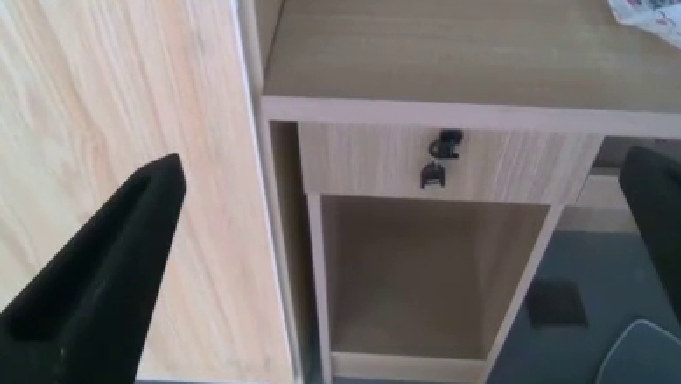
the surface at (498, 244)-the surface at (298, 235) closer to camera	the surface at (298, 235)
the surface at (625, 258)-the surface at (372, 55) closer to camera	the surface at (372, 55)
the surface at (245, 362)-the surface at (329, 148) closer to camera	the surface at (329, 148)
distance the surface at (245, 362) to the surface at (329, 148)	45.9 cm
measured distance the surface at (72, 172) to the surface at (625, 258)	106.3 cm
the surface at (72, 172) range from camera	57.1 cm
